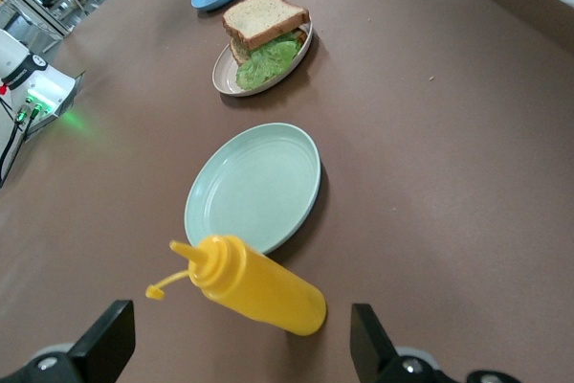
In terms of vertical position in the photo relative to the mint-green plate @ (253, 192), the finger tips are further down.
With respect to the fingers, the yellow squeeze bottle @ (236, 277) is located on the left.
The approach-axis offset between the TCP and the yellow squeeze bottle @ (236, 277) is 8.9 centimeters.
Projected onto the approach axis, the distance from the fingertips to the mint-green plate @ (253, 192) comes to 31.4 centimeters.
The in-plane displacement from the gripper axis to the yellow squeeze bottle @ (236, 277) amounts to 1.1 centimeters to the left and 2.0 centimeters down.
